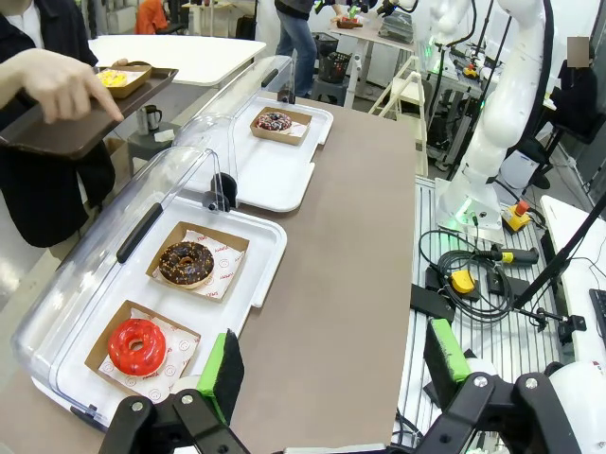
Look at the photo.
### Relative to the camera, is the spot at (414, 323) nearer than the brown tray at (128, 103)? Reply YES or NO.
NO

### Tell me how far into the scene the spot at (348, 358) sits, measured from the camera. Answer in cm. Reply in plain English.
The spot at (348, 358) is at a depth of 51.0 centimeters.

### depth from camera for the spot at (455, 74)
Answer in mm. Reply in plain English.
The depth of the spot at (455, 74) is 2058 millimeters.

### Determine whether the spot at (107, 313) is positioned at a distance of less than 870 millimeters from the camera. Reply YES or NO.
YES

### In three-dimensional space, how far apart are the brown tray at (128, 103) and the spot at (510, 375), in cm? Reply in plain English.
Measured point to point, the brown tray at (128, 103) and the spot at (510, 375) are 103.0 centimeters apart.

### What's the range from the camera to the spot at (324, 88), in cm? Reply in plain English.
In camera coordinates, the spot at (324, 88) has a depth of 254.4 centimeters.

